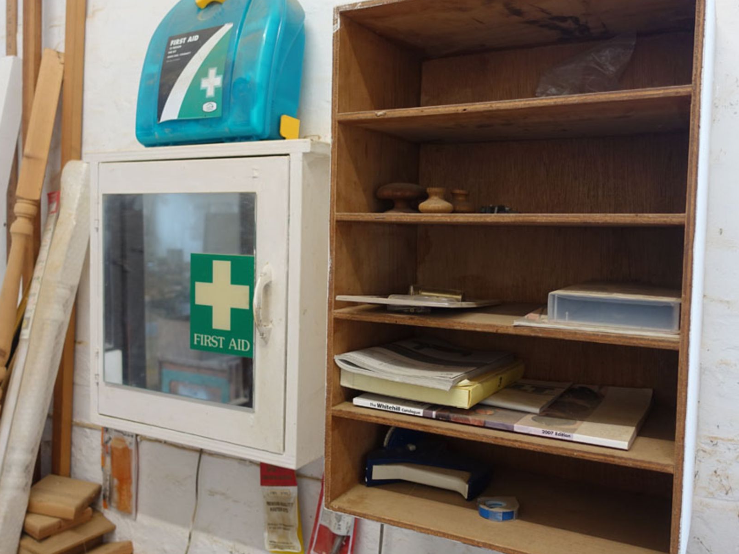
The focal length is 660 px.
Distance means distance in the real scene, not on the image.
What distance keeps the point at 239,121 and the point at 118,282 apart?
51cm

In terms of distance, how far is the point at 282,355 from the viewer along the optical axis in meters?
1.32

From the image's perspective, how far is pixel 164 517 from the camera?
1849 mm

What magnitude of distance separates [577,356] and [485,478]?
29cm

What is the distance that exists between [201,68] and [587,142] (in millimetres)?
809

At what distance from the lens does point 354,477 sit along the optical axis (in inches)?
50.2

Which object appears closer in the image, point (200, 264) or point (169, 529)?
point (200, 264)

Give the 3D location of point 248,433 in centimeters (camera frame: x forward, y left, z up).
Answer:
(137, 25, -32)

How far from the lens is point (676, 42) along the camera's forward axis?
1.18 meters

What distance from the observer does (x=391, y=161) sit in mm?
1347

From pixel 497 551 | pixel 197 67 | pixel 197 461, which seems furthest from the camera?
pixel 197 461

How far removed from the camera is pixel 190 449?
5.90 feet

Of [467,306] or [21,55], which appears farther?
[21,55]

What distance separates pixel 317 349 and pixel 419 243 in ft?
1.05

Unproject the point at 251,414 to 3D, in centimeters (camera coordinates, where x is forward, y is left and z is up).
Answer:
(136, 24, -28)

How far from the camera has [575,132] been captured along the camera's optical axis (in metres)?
1.22

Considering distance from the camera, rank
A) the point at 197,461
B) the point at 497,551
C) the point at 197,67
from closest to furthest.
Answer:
the point at 497,551 < the point at 197,67 < the point at 197,461

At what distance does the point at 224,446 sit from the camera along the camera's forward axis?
55.0 inches

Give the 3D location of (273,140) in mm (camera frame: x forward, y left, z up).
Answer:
(1356, 199, 282)

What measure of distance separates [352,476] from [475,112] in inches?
27.9

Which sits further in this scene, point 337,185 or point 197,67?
point 197,67

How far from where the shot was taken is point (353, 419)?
3.99 ft

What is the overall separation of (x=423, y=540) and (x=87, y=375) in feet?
3.76
